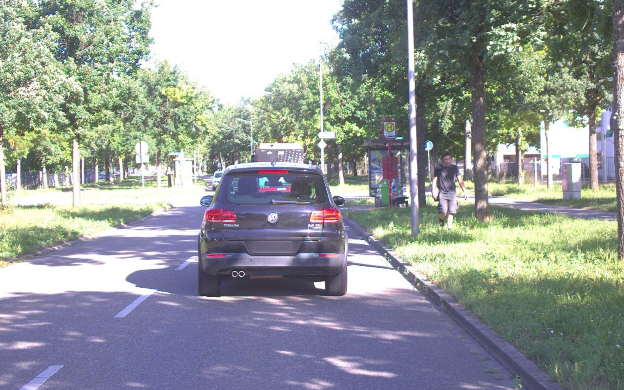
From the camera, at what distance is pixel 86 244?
2669 cm

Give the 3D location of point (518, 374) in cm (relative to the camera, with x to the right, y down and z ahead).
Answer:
(159, 137, 882)

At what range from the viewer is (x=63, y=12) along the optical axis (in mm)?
43578

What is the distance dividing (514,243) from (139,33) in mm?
28597

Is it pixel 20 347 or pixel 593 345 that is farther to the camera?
pixel 20 347

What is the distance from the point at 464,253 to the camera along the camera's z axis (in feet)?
58.8

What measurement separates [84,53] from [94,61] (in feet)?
2.15

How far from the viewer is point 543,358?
8.73 meters

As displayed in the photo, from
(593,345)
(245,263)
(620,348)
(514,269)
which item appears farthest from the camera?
(514,269)

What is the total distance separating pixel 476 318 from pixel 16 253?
13126mm

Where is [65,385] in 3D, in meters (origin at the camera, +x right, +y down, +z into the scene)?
(-1.76, 1.35, 8.17)

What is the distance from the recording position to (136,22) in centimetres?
4600

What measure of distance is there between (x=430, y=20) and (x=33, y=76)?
11838 mm

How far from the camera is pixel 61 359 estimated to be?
30.9 ft

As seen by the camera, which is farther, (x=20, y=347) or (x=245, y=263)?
(x=245, y=263)

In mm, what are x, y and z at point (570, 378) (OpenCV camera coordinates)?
(1751, 1236, 7759)

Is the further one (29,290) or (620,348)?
(29,290)

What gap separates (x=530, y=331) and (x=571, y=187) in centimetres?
3819

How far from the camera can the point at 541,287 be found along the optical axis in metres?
13.1

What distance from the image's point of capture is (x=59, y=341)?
10.5m

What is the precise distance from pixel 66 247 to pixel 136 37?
20.9 metres

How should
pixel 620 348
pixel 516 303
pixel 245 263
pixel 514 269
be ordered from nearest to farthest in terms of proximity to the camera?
pixel 620 348, pixel 516 303, pixel 245 263, pixel 514 269

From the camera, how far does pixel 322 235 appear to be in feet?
42.8
